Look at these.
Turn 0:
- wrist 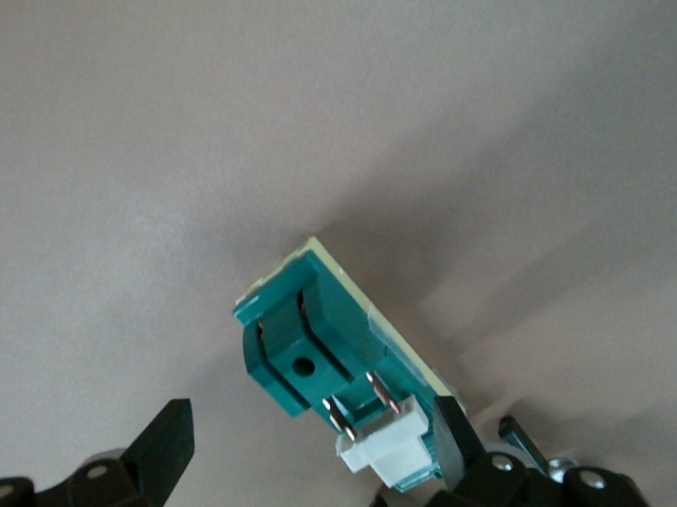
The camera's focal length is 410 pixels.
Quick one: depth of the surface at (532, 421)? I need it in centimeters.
20.7
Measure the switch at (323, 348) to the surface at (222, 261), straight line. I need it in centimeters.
7.0
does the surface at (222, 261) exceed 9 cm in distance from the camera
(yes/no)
yes
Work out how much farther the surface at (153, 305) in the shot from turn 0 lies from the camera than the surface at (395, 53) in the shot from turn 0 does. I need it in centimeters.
4.6
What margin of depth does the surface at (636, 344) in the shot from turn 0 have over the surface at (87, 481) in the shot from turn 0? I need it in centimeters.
8.9
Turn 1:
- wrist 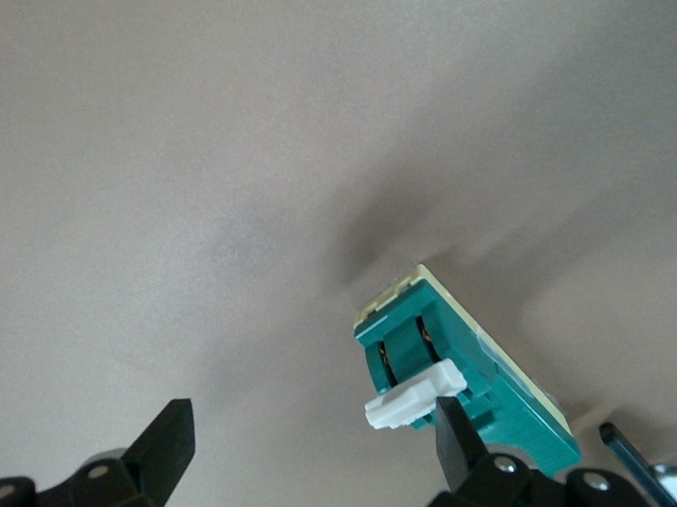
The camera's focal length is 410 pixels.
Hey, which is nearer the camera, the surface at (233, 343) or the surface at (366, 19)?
surface at (366, 19)
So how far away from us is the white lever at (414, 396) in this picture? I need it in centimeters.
15.9
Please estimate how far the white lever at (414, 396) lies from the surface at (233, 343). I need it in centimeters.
11.7
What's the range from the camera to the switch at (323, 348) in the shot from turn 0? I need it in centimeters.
15.2
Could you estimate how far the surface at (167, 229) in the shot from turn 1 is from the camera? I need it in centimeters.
21.3
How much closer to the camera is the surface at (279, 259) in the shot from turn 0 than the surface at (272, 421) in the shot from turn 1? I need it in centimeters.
6.3
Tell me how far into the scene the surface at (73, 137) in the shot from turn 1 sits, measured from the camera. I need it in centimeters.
20.3
